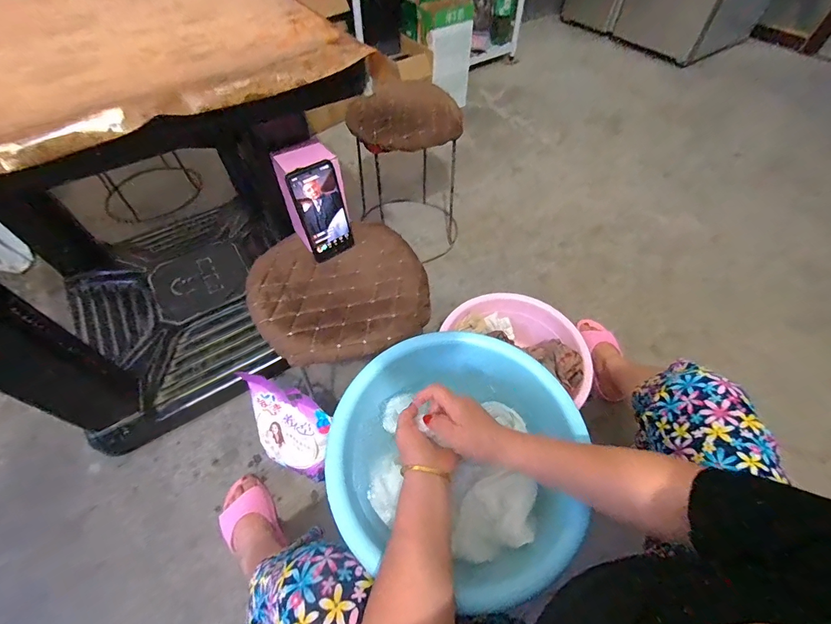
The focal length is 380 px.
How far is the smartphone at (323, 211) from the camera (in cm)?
61.6
